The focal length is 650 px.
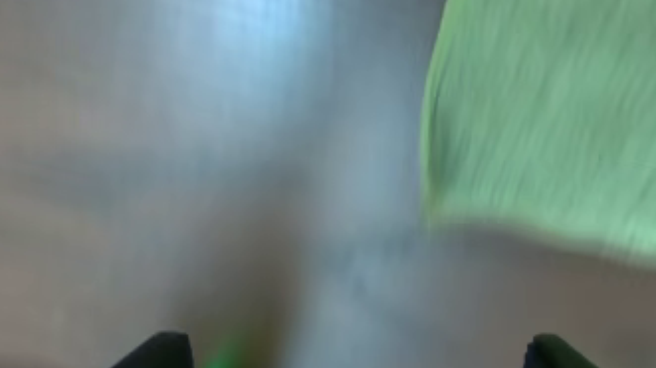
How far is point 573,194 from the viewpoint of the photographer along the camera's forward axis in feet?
0.618

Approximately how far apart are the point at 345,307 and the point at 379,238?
4.2 cm

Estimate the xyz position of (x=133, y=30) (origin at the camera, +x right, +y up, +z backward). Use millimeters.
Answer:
(-52, 42, -173)

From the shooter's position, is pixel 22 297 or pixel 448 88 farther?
pixel 22 297

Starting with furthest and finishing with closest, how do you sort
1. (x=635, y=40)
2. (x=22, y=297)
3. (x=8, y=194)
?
(x=22, y=297) → (x=8, y=194) → (x=635, y=40)

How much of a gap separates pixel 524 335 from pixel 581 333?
0.066ft

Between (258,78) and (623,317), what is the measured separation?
5.93 inches

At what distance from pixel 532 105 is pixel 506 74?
13mm

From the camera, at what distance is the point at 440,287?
22.8cm

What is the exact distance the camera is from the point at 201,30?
0.170 meters

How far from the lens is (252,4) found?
16.2cm

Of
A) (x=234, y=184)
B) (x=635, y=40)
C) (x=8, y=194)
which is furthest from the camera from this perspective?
(x=8, y=194)

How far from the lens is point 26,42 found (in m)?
0.182

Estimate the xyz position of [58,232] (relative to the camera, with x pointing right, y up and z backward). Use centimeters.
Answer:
(-9.9, -1.7, -24.1)

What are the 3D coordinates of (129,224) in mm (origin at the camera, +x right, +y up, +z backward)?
(-69, -14, -230)

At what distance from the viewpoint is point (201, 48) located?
174 mm

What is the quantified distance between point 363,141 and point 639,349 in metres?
0.134

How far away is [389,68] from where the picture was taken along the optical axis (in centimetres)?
16.8

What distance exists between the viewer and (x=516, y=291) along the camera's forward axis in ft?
0.732

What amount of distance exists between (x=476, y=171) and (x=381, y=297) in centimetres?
7.1

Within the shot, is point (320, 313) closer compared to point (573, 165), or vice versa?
point (573, 165)

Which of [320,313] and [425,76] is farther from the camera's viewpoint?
[320,313]

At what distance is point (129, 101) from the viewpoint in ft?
0.627
